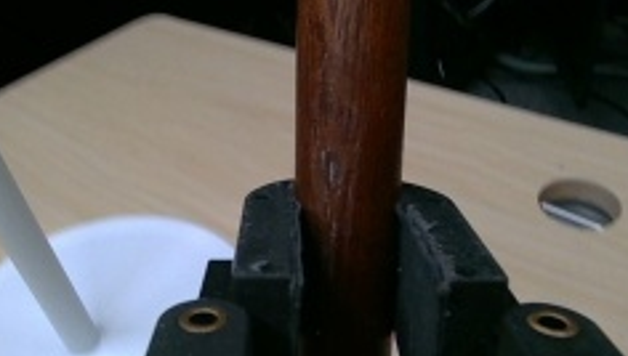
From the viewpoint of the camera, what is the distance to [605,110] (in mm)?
1560

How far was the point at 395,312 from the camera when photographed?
9.3cm

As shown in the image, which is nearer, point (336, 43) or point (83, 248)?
point (336, 43)

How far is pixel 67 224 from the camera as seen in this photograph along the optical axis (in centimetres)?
42.1

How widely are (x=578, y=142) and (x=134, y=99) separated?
1.276 feet

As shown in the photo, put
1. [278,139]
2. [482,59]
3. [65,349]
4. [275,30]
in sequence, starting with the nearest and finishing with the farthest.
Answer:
[65,349]
[278,139]
[275,30]
[482,59]

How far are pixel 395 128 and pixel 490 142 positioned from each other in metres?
0.366

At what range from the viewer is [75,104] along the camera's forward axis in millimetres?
563

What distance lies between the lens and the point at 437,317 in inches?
2.86

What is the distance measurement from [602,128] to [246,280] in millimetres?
1617

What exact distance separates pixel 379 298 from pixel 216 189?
349mm

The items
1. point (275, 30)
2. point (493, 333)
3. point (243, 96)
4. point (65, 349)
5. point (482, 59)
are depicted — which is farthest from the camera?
point (482, 59)

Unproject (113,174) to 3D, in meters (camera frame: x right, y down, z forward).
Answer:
(-0.163, -0.003, 0.462)

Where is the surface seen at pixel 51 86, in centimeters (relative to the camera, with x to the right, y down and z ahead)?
(-27.8, -9.7, 60.1)

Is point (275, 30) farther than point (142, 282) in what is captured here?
Yes

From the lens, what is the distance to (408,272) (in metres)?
0.085

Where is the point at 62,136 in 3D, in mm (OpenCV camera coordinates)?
(-230, -38, 519)

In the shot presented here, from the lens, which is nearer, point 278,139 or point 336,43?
point 336,43

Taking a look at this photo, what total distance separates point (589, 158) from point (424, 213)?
361 mm

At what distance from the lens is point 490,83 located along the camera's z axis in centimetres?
167.9

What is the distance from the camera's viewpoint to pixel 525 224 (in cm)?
36.5

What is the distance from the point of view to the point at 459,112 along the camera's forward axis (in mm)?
467

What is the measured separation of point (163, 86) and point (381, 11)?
1.693ft
